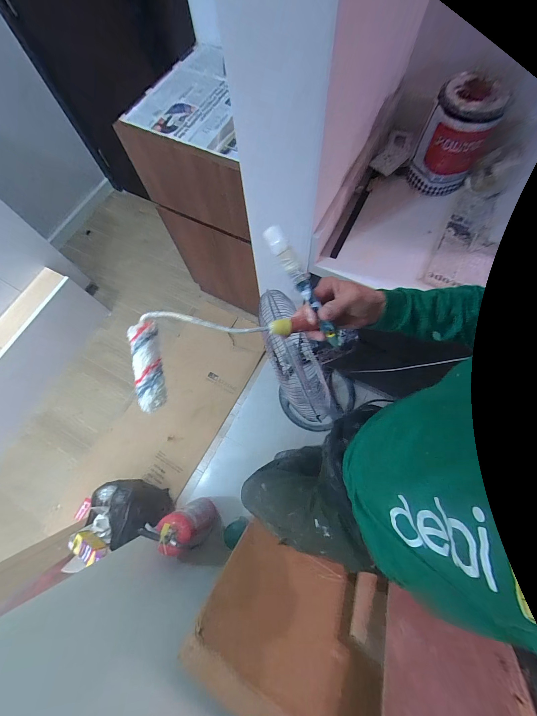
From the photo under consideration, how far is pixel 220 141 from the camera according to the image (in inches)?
34.04

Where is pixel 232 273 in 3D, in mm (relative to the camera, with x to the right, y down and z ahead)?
(-188, -446, 1435)

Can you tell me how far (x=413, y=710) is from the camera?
52.7 cm

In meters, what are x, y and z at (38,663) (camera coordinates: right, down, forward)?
(-0.492, 0.653, 0.555)

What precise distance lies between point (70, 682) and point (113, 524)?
1.778 feet

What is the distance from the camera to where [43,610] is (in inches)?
25.43

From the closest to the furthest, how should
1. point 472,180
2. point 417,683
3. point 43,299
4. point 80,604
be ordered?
point 417,683 < point 80,604 < point 472,180 < point 43,299

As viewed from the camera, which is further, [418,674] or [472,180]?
[472,180]

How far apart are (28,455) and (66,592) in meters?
1.196

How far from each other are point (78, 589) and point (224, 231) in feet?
4.175

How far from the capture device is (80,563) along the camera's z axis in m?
1.017

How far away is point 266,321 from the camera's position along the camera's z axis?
895mm

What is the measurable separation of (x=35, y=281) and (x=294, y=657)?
1903 mm

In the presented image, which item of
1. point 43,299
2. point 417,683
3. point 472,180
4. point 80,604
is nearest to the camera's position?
point 417,683

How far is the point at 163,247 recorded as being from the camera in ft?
6.384

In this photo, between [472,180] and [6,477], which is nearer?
[472,180]

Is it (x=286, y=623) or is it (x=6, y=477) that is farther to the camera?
(x=6, y=477)

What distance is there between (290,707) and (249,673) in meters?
0.100

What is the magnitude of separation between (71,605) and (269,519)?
0.577 m

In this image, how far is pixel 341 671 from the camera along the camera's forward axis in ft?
2.092

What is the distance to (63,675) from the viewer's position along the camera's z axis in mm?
556

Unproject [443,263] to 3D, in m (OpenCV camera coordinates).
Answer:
(0.482, -0.259, 0.753)

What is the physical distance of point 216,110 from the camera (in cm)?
91.4
